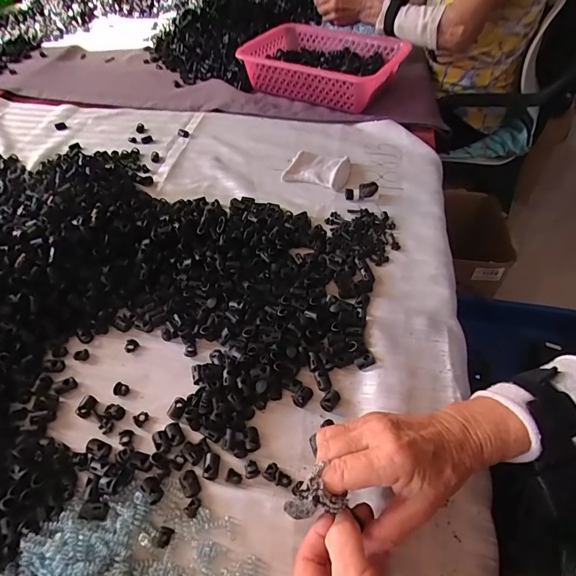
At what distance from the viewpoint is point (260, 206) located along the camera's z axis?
52.6cm

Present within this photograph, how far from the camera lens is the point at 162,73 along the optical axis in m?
0.804

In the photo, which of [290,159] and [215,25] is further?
[215,25]

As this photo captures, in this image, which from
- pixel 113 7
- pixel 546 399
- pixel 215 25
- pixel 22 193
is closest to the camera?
pixel 546 399

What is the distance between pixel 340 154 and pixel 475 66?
0.250 meters

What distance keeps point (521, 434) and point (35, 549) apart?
36.2 centimetres

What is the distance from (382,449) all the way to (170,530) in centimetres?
18.1

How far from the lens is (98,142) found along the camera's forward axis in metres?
0.664

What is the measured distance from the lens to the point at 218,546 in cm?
29.0

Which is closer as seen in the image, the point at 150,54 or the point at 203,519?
the point at 203,519

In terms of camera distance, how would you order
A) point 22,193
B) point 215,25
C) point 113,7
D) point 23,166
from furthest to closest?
point 113,7 → point 215,25 → point 23,166 → point 22,193

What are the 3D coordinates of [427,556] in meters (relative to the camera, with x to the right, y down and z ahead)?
(0.103, 0.199, 0.278)

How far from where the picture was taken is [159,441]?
1.089ft

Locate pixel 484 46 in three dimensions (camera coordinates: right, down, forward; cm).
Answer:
(28.4, -35.0, 54.2)

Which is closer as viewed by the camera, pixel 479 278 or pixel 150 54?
pixel 479 278

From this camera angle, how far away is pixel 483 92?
0.607 meters

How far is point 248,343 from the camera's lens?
392 millimetres

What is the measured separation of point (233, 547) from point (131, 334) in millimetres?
233

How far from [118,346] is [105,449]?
11.0cm

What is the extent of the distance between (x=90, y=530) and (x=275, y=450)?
0.151 m

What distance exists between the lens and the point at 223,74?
0.751 m

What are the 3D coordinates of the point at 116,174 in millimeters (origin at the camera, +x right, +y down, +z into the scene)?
(-248, -163, 540)

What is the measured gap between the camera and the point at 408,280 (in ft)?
1.427
